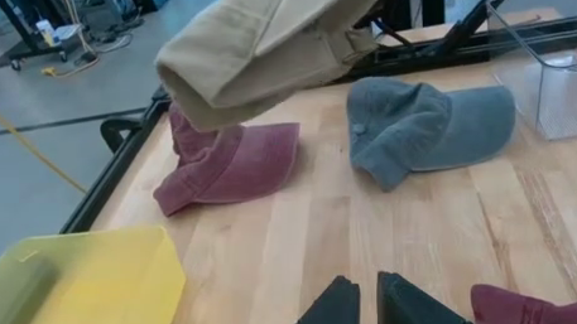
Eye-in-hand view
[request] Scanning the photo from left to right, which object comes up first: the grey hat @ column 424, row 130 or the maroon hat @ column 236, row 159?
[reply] the maroon hat
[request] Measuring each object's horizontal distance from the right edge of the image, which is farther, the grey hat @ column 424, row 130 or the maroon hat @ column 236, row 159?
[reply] the maroon hat
